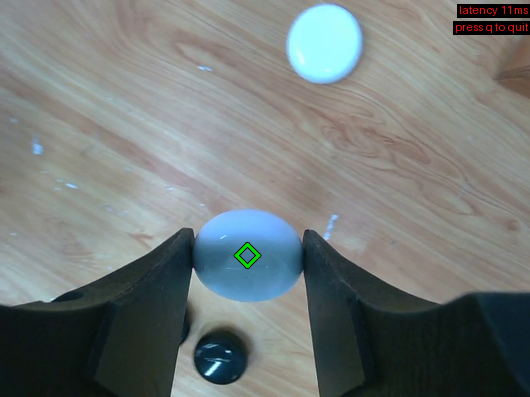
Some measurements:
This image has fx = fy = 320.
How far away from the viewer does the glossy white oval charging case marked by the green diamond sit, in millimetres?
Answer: Looking through the camera, the glossy white oval charging case marked by the green diamond is about 125 millimetres away.
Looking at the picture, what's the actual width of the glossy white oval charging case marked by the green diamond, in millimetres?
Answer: The physical width of the glossy white oval charging case marked by the green diamond comes out to 44 millimetres.
